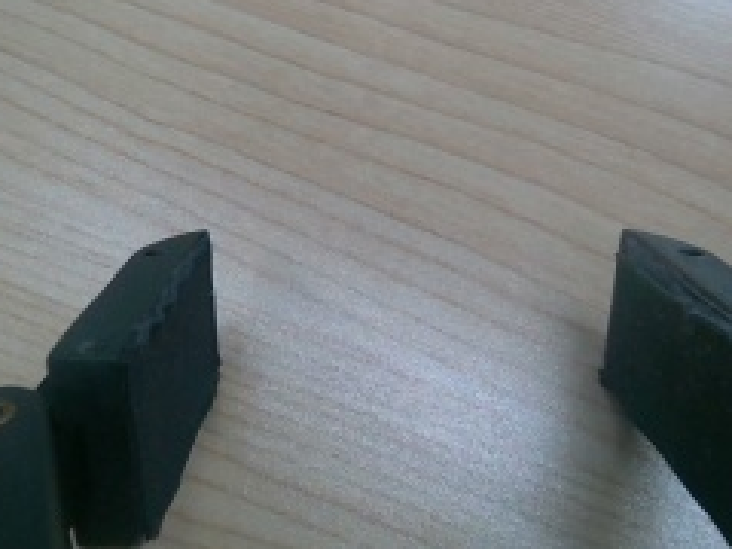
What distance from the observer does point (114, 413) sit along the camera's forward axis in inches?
2.53

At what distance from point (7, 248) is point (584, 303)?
0.101m

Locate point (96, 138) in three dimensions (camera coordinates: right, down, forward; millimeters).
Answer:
(-53, -27, 128)

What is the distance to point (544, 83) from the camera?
0.445ft

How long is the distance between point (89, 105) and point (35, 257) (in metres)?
0.035

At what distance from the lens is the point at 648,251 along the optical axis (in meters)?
0.084

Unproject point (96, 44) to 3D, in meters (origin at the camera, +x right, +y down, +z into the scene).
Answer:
(-0.058, -0.050, 0.140)

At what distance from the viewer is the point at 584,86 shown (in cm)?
13.6

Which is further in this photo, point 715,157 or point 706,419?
point 715,157

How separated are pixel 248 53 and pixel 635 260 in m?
0.092

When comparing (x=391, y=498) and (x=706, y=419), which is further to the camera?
(x=391, y=498)

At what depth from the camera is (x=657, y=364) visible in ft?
0.262

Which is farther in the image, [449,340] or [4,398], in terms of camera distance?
[449,340]

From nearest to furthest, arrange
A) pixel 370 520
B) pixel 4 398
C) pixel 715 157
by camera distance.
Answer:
pixel 4 398
pixel 370 520
pixel 715 157

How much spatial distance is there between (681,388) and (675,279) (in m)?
0.013

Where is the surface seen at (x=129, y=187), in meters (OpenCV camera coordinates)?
(-0.044, -0.016, 0.123)

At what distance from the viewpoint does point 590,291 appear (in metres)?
0.114

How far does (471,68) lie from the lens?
13.7cm

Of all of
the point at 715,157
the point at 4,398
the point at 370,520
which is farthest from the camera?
the point at 715,157

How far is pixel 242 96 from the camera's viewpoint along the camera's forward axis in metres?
0.133

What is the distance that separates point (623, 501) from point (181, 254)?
0.237 ft

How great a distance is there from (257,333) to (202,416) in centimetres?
1.9

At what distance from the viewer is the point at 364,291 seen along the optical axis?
0.114 m
